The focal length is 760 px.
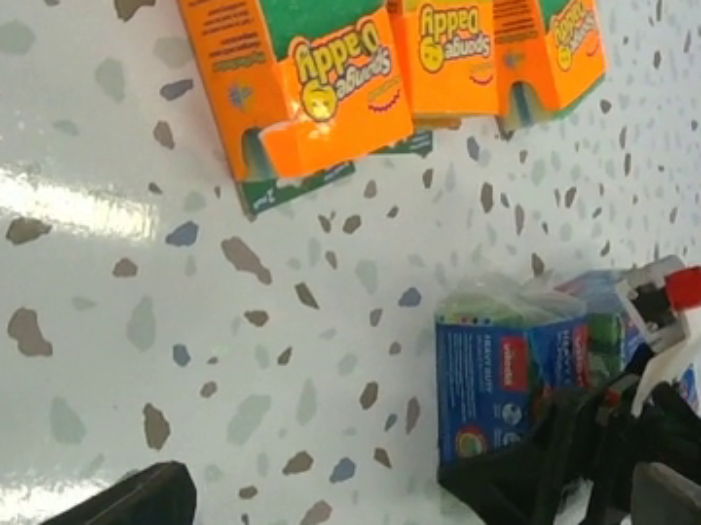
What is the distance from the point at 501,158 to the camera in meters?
0.491

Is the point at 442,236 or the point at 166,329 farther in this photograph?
the point at 442,236

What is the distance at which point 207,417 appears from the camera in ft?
1.079

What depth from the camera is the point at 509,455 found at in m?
0.388

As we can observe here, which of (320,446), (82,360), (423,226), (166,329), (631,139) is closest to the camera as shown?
(82,360)

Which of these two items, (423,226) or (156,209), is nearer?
(156,209)

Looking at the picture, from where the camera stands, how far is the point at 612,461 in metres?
0.361

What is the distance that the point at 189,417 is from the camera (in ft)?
1.061

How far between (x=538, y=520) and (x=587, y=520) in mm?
29

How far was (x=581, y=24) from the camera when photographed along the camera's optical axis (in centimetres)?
46.5

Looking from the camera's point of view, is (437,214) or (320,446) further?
(437,214)

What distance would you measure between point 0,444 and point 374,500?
0.201m

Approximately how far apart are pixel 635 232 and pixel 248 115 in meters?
0.438

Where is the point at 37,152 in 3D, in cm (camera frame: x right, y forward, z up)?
(-10.6, 28.2, 3.7)

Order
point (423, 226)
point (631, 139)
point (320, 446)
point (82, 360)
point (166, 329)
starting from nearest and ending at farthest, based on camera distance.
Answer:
point (82, 360), point (166, 329), point (320, 446), point (423, 226), point (631, 139)

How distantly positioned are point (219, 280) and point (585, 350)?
9.10 inches

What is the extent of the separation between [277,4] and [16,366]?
160 millimetres

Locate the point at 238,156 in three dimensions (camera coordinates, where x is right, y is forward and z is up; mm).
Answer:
(-45, 328, 43)

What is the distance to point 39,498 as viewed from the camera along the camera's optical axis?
0.914 feet

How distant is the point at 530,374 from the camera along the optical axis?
0.412m

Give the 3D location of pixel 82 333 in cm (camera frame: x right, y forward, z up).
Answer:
(-9.7, 29.1, -2.7)

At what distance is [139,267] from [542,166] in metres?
0.314

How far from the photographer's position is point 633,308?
1.171ft
